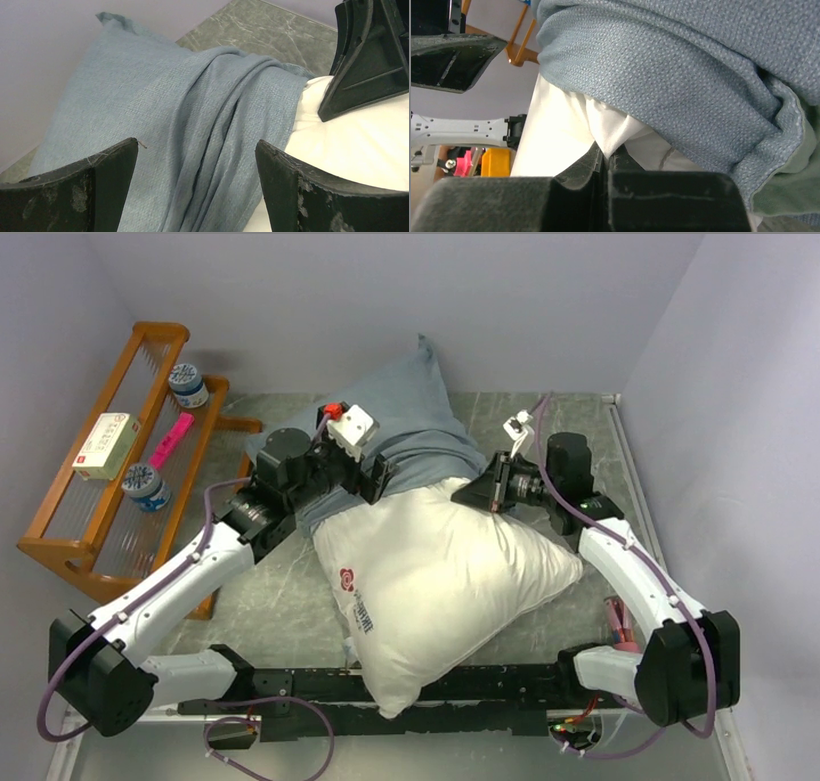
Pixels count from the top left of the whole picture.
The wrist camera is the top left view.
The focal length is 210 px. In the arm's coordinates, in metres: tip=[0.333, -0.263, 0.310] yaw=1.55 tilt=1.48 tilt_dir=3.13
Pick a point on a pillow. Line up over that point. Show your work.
Pillow: at (357, 140)
Where the gripper would land: (204, 168)
Gap right in the picture ≈ 0.141 m
Gap up in the picture ≈ 0.020 m
Picture right, in the arm's axes = (cos(yaw), sin(yaw)) = (cos(1.55), sin(1.55)) = (0.021, 1.000)
Picture up, in the arm's axes = (-sin(yaw), cos(yaw)) = (-1.000, 0.021)
Move = gap right · picture right + gap up · picture up = 0.141 · (0.021, 1.000) + 0.020 · (-1.000, 0.021) = (-0.017, 0.141) m
New position = tip + move = (0.333, -0.263) + (-0.017, 0.141) = (0.316, -0.122) m
Distance to move = √((-0.017)² + 0.141²) = 0.142 m
Lined up already (within 0.02 m)? 0.142 ≥ 0.02, so no
